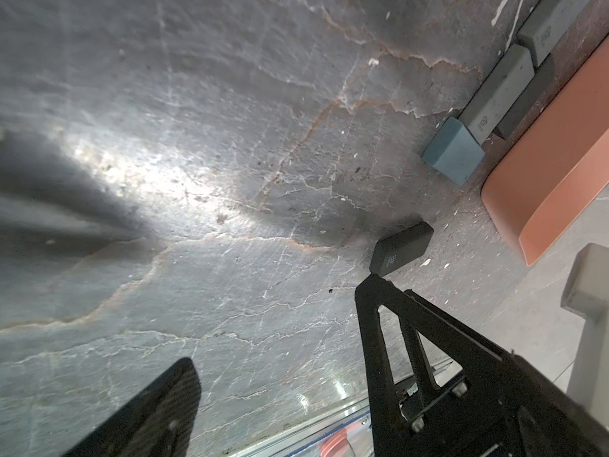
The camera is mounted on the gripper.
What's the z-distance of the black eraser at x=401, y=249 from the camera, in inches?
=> approx. 7 inches
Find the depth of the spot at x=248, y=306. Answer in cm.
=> approx. 16 centimeters
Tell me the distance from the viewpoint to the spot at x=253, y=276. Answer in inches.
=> approx. 6 inches
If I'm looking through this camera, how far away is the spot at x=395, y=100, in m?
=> approx. 0.12 meters
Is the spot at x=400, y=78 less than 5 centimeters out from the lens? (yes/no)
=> no
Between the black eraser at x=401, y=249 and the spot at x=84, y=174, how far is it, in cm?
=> approx. 16 centimeters
